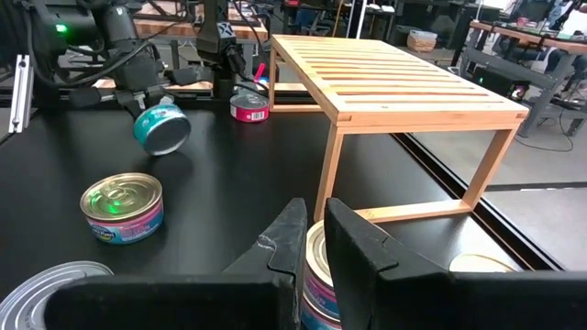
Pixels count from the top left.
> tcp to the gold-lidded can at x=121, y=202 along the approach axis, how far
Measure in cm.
20.3 centimeters in the pointing direction.
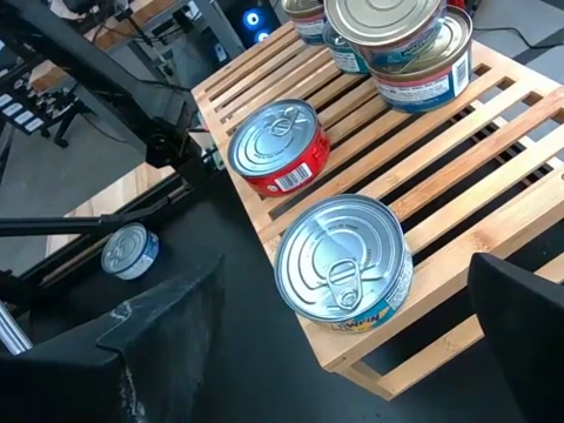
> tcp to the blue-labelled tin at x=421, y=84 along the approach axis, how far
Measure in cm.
20.8 centimeters in the pointing direction.
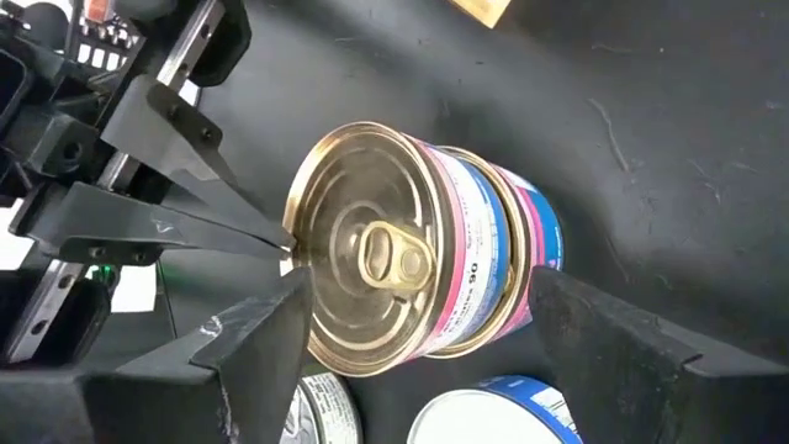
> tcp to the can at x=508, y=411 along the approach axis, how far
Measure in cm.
1.8 centimeters in the pointing direction.
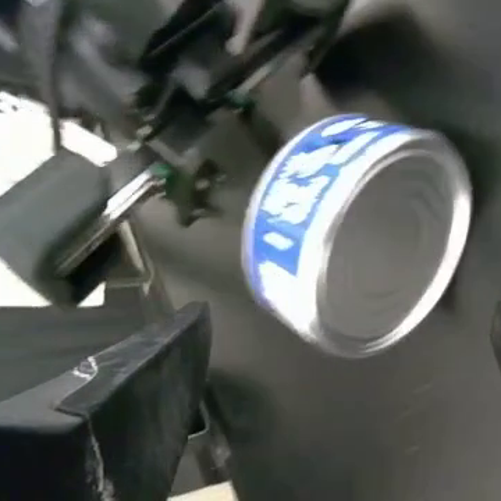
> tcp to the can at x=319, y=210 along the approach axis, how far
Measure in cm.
3.7 centimeters in the pointing direction.
